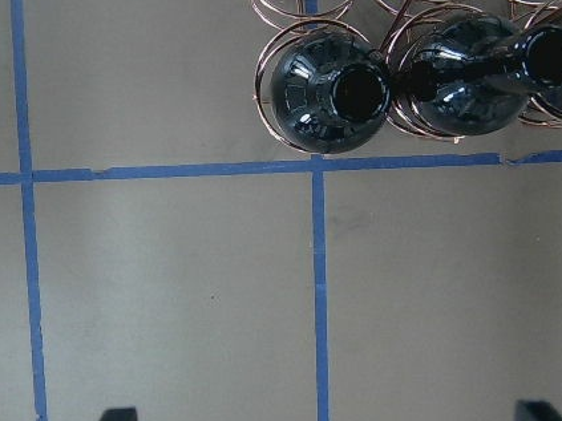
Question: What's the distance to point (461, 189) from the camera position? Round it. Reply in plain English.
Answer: The distance between the camera and point (461, 189) comes out to 52 cm.

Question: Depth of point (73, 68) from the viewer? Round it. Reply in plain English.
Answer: The camera sees point (73, 68) at a depth of 50 cm.

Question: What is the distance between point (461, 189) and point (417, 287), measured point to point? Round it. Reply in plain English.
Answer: Measured in 3D, the distance from point (461, 189) to point (417, 287) is 9 cm.

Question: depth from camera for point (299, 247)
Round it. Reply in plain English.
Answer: The camera is separated from point (299, 247) by 52 cm.

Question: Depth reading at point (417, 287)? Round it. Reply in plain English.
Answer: From where the picture was taken, point (417, 287) is about 53 cm away.

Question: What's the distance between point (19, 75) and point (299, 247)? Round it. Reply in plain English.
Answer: Taking depth into account, point (19, 75) and point (299, 247) are 27 cm apart.

